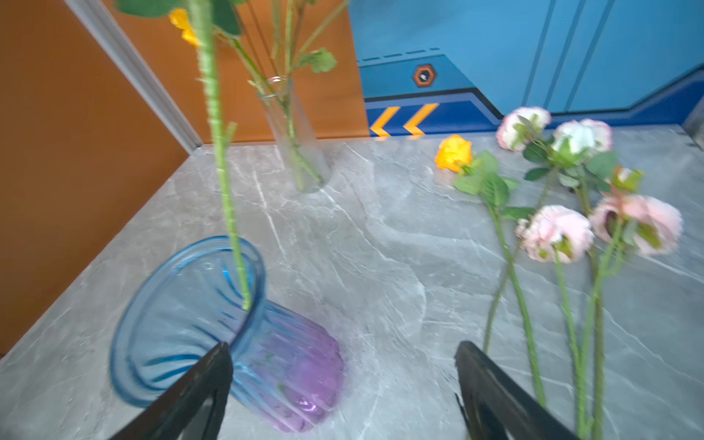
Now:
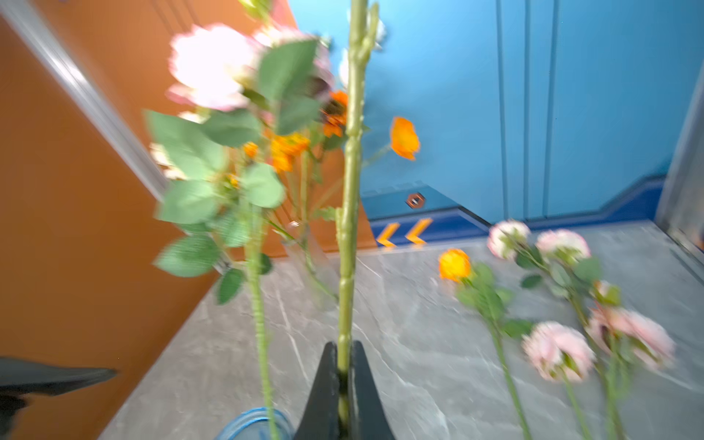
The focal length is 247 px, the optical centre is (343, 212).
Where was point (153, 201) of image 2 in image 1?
[93, 44]
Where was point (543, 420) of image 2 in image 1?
[523, 292]
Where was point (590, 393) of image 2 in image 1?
[577, 273]
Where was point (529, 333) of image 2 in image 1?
[529, 217]
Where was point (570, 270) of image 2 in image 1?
[583, 163]
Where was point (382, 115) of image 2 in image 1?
out of view
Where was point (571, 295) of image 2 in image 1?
[580, 185]
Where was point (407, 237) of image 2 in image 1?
[405, 126]
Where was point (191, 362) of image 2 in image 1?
[159, 233]
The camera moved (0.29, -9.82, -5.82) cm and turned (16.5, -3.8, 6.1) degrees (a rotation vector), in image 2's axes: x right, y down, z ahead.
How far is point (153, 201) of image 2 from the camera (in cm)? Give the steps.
Match in image 1: (93, 44)
Lens distortion: small, but non-square pixels can throw off triangulation
Estimated depth: about 78.1 cm
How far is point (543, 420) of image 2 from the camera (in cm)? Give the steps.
Match in image 1: (523, 292)
Lens distortion: small, but non-square pixels can throw off triangulation
Estimated depth: about 31.9 cm
